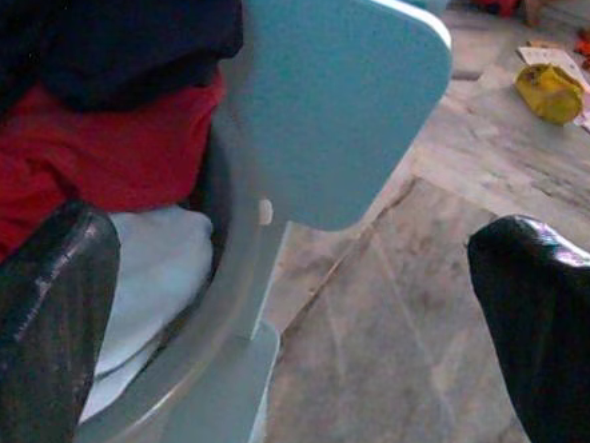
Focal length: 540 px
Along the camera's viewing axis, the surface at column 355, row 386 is 90 cm out.
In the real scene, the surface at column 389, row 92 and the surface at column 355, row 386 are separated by 64 cm, point to point.
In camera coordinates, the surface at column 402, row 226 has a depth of 115 cm.
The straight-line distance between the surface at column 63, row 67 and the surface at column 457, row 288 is 93 cm.
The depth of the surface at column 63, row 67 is 27 cm.
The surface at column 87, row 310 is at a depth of 8 cm.
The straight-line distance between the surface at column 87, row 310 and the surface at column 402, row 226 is 109 cm.
